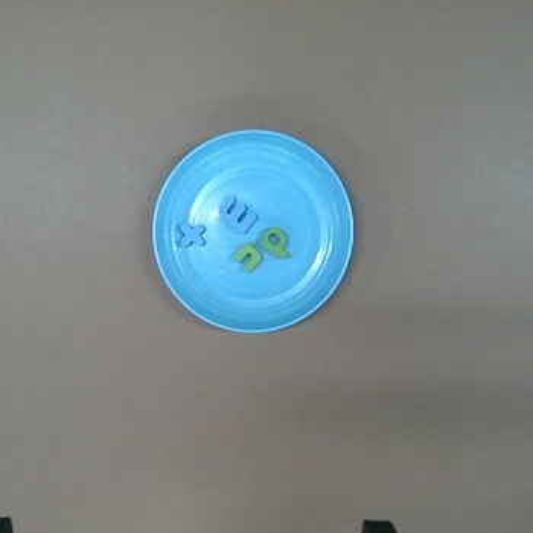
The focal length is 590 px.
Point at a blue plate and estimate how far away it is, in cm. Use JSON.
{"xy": [250, 300], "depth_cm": 61.4}
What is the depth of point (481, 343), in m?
0.62
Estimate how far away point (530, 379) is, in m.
0.63
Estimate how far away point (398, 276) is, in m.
0.61
